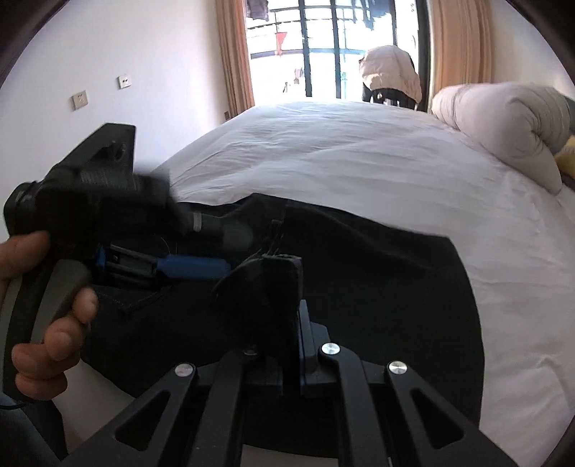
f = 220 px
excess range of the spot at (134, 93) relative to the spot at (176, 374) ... 813 millimeters
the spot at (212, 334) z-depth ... 162 millimeters
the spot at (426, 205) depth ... 299 millimeters
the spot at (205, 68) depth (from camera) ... 1364 millimeters
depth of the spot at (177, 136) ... 1388 millimeters
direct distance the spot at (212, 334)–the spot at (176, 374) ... 104 millimeters
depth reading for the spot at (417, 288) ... 176 millimeters
